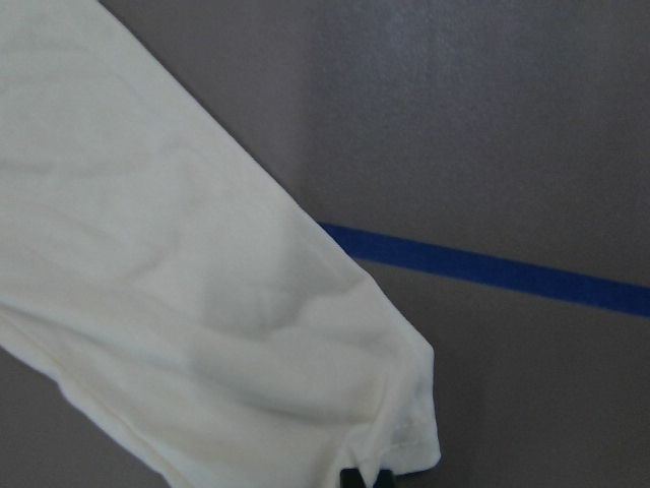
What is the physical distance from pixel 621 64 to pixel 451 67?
5.8 centimetres

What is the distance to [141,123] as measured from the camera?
6.82 inches

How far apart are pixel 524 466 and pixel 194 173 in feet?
0.51

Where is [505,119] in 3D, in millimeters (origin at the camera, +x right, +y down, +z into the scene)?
(63, -43, 165)

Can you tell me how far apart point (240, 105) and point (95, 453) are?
13.8cm

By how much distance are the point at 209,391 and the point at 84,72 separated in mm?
127

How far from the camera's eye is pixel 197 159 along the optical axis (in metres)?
0.17

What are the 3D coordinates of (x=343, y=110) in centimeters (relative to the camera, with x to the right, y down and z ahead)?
(0.6, -4.7, 16.8)

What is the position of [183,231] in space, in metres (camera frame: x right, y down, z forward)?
(-0.052, -0.004, 0.171)

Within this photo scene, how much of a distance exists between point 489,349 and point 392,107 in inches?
3.60

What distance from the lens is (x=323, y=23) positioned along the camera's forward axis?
0.557 feet

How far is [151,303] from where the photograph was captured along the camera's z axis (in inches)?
6.70

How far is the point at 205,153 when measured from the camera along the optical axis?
0.560 ft

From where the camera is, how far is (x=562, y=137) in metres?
0.16

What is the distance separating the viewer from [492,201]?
164mm

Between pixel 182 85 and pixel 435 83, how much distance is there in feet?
0.30

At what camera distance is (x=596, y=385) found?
0.526 feet

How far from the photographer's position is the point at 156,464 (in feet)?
0.55
